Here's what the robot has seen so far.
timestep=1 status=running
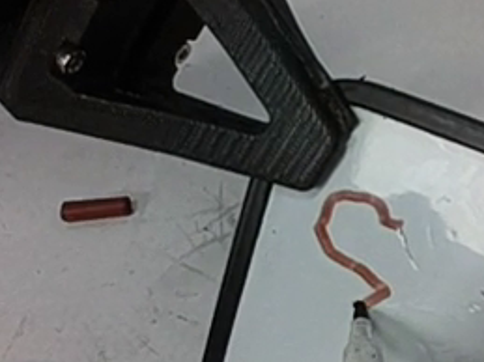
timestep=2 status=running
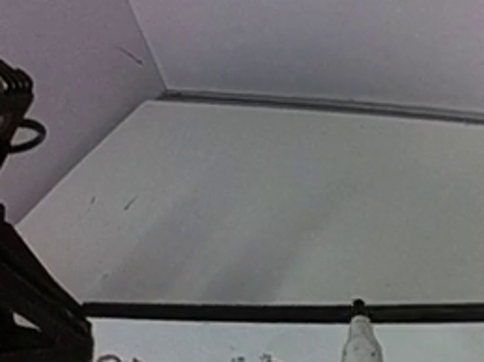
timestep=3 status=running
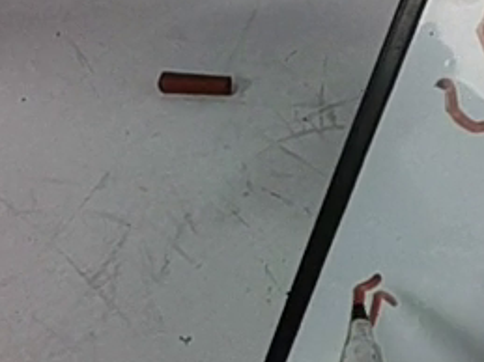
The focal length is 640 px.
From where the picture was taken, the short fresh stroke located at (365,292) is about 6.1 inches away.
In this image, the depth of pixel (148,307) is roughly 11.3 inches.
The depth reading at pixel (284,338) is 6.7 inches.
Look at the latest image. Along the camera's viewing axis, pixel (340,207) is 6.1 inches out.
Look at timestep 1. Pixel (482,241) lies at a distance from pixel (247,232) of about 2.1 inches.
